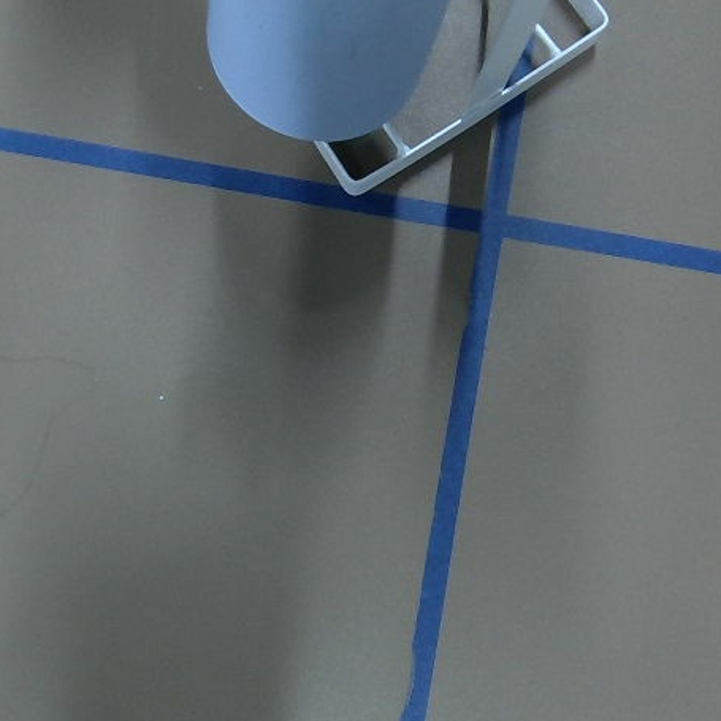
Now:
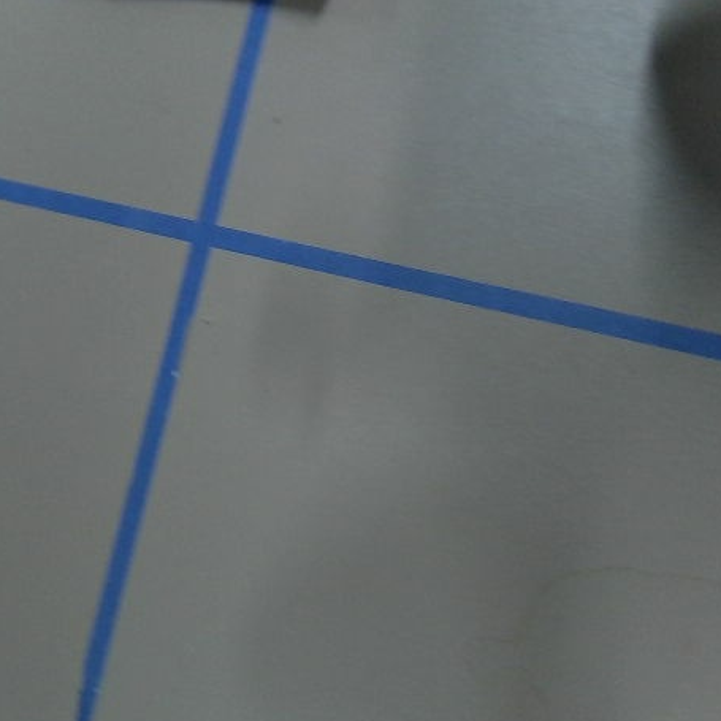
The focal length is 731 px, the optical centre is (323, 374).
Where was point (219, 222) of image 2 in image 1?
out of view
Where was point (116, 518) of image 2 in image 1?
out of view
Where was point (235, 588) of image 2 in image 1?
out of view
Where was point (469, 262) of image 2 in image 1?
out of view
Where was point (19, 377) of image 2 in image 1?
out of view
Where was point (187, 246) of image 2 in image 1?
out of view
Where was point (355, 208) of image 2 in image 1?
out of view
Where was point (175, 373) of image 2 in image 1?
out of view
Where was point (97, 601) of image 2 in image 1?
out of view
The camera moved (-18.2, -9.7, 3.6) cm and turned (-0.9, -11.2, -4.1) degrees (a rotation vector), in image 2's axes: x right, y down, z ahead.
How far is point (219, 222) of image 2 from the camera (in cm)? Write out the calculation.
Same point in image 1: out of view, so can't triangulate
Depth: about 33.9 cm
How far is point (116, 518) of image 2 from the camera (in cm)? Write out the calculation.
Same point in image 1: out of view, so can't triangulate
Depth: about 33.8 cm
